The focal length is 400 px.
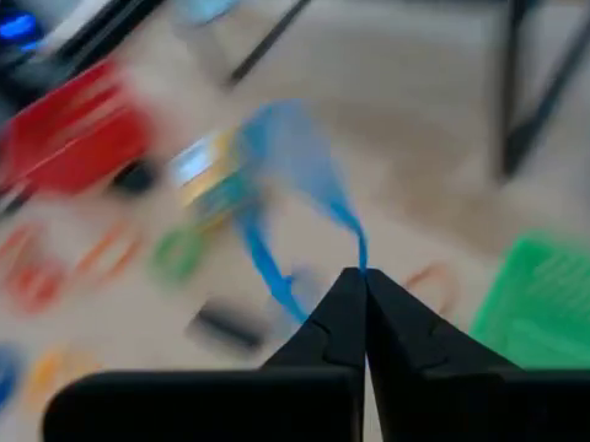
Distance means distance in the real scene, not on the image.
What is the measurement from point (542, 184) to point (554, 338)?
110 millimetres

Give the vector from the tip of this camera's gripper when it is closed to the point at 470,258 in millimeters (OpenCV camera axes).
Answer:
(102, 8, 160)

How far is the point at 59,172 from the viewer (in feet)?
1.420

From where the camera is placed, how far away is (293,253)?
1.062 feet

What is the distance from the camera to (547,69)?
0.315 metres

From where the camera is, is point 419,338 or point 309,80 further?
point 309,80

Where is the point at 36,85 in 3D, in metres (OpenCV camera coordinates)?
(-0.338, -0.179, 0.550)

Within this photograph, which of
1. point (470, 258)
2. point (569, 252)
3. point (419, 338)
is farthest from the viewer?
point (470, 258)

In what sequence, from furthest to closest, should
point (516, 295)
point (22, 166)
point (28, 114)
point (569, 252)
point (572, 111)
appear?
point (28, 114) → point (22, 166) → point (572, 111) → point (516, 295) → point (569, 252)

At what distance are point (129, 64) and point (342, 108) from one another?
0.346m

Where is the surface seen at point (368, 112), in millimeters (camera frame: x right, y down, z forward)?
(68, -101, 365)

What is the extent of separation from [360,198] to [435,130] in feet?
0.285

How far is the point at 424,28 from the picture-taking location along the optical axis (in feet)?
1.283

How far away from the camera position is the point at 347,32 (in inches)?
16.98

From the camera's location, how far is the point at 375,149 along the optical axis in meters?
0.342

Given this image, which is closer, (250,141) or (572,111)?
(572,111)

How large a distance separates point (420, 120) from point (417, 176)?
58mm

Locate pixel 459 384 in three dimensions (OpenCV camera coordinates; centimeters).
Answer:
(2.1, 2.1, 4.9)

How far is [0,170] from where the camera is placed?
548 millimetres

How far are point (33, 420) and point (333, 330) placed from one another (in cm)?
37.5

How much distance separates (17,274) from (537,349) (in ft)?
1.570

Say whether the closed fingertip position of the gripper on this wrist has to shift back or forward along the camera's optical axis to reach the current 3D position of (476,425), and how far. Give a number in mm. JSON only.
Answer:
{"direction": "back", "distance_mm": 65}

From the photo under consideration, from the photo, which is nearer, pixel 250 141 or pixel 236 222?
pixel 236 222

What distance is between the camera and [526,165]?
0.284 metres

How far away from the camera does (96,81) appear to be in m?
0.479

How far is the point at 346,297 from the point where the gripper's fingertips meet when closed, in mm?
26

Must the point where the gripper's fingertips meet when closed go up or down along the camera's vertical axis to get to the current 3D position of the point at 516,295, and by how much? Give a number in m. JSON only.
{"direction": "down", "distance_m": 0.027}
